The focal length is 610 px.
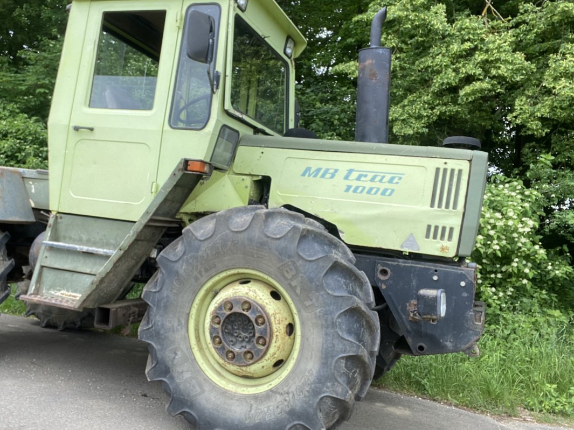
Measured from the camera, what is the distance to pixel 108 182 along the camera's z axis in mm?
3912

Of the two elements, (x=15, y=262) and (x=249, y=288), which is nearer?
(x=249, y=288)

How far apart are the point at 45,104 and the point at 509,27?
676 centimetres

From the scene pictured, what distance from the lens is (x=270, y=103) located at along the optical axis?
14.9 feet

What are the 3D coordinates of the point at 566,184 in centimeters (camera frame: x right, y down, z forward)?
(327, -36, 739)

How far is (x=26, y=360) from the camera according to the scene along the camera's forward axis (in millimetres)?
4508

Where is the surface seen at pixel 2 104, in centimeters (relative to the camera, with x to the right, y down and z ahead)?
(-431, -168, 889)

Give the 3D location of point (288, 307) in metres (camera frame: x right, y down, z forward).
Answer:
(0.01, 0.50, 3.29)

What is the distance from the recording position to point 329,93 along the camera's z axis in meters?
10.1

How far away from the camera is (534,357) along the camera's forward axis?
527cm

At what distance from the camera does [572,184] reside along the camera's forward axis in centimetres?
732

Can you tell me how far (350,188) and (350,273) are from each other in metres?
0.68

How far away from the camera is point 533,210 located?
6.90 metres

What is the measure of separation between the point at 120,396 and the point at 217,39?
7.81ft

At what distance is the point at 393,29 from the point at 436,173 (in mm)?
5448

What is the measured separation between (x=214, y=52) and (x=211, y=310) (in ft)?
5.01

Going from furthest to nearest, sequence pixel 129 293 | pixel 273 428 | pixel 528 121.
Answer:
pixel 528 121 > pixel 129 293 > pixel 273 428

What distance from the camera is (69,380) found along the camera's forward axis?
4155mm

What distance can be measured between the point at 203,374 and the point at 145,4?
2349 millimetres

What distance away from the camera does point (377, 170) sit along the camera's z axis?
360 centimetres

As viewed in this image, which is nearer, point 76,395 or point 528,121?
point 76,395

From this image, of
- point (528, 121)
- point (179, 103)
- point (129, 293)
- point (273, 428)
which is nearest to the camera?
point (273, 428)

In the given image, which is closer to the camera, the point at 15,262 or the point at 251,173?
the point at 251,173
